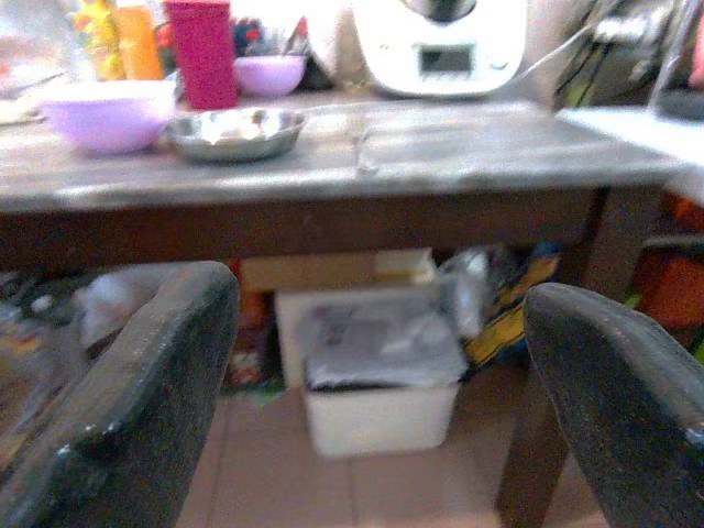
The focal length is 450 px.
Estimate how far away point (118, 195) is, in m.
0.396
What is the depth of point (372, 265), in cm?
102.8
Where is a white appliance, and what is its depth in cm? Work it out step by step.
Position in the image: (416, 55)
Edge pixels: (362, 48), (524, 48)
Size in the image = 524 − 362 = 162 px
Physical size ≈ 27.7 cm
Depth = focal length × physical size / size in the image = 450 × 27.7 / 162 = 76.9 cm
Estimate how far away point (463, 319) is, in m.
0.973
